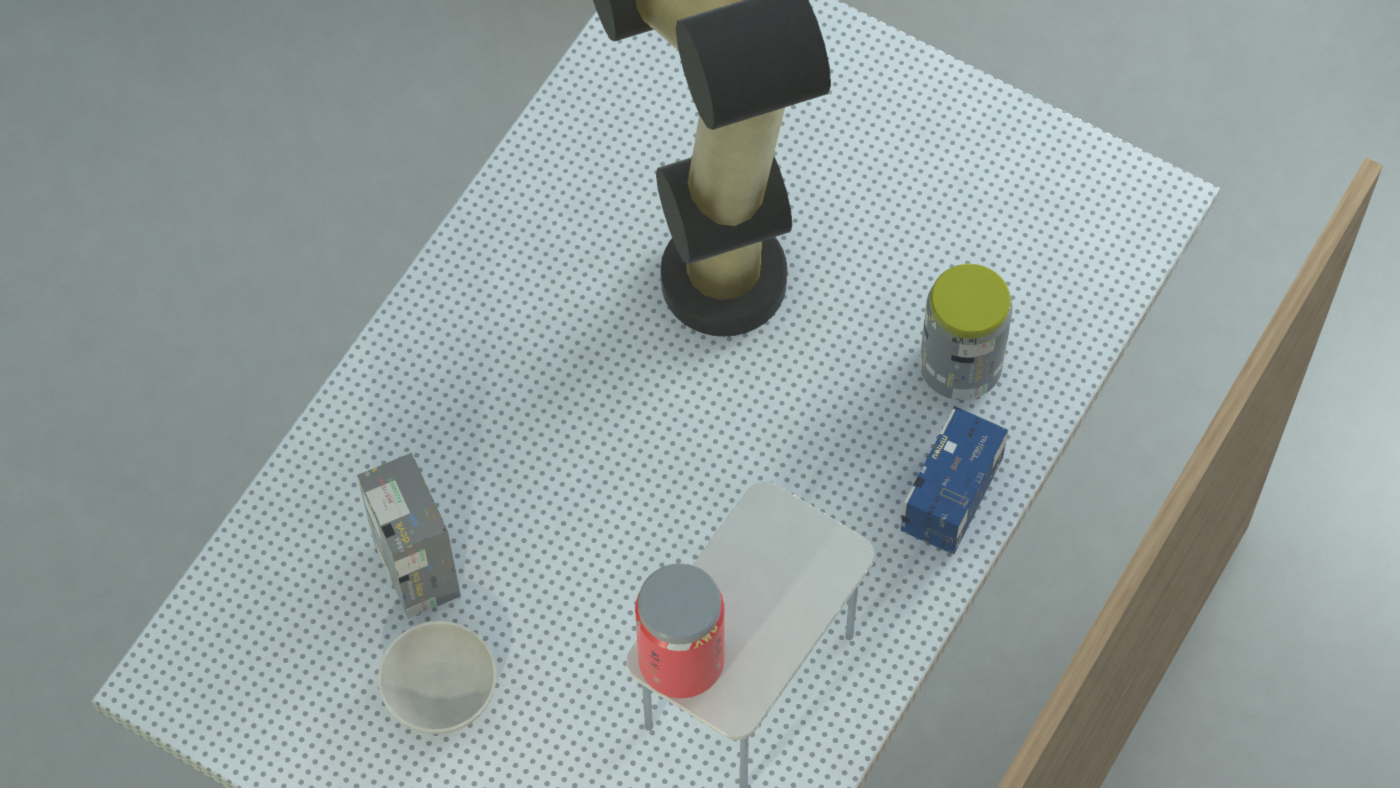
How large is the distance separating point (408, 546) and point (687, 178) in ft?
1.556

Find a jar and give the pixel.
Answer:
(680, 630)

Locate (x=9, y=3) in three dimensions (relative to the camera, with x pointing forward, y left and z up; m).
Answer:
(4.414, 0.994, 0.562)

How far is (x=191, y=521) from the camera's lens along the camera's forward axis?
4.047 meters

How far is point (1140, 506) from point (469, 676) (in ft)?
4.053

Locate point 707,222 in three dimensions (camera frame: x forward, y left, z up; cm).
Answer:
(312.8, -0.8, 17.5)

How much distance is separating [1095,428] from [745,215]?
1.114 m

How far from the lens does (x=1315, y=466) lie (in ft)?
13.354

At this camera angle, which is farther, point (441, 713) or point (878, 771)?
point (878, 771)

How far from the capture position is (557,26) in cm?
439.0

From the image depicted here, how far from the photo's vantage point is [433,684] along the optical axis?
10.262ft

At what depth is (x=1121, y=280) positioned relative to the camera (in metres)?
3.336

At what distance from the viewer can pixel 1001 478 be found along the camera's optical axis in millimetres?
3231

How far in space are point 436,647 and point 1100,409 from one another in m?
1.289

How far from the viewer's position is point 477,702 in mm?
3109

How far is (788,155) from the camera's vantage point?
3.410 metres

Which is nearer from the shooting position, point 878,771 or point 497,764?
point 497,764

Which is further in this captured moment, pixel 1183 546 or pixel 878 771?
pixel 878 771
